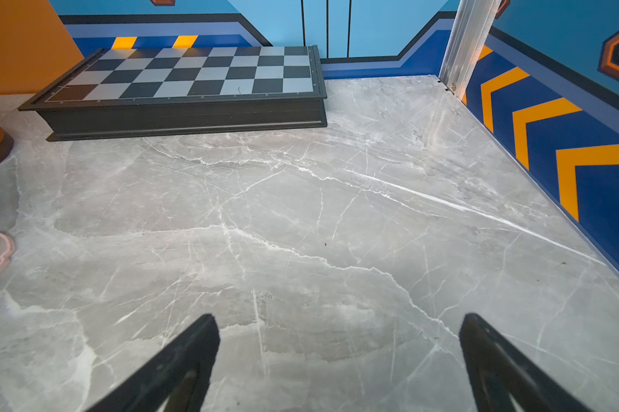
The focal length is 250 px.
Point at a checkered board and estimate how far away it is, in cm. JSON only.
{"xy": [169, 73], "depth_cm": 31.4}
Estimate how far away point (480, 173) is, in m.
0.267
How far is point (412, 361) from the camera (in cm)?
15.3
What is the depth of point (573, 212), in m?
0.289
